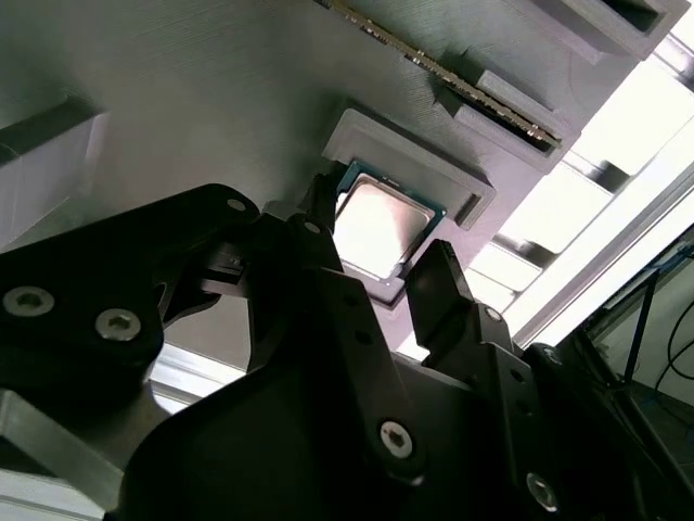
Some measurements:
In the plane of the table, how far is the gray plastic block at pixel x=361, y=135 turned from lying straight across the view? ~28 deg.
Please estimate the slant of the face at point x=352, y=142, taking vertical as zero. ~80 deg.
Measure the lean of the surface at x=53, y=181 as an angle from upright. ~0 deg.
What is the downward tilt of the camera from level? ~56 deg.
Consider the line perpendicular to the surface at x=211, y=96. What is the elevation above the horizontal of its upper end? ~90 deg.
